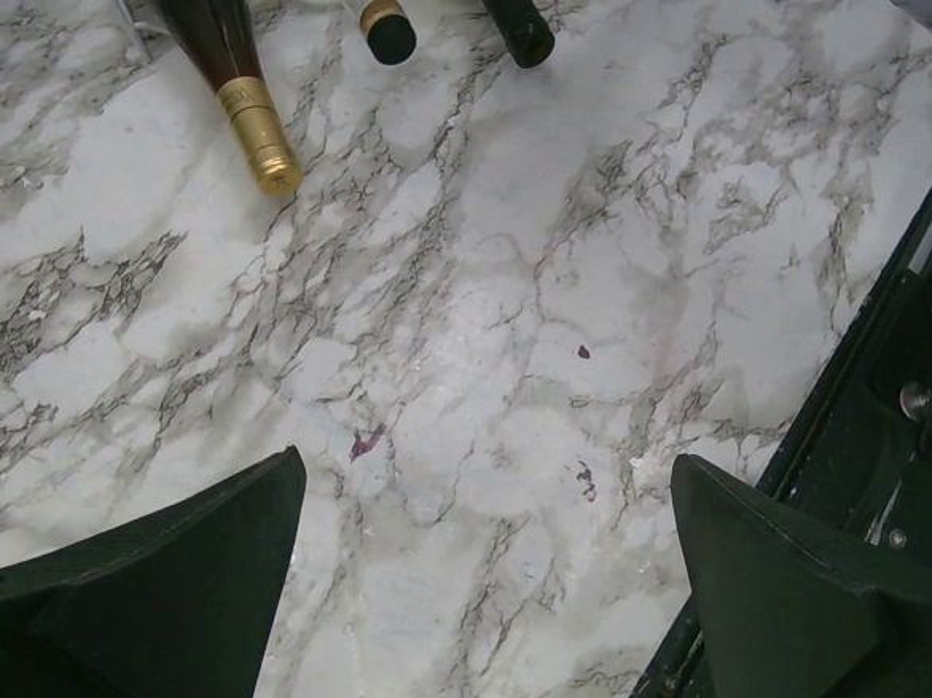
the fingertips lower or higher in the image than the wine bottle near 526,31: lower
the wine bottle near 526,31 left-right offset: right: 1.4 cm
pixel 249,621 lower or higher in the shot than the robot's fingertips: lower
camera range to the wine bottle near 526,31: 39.4 cm
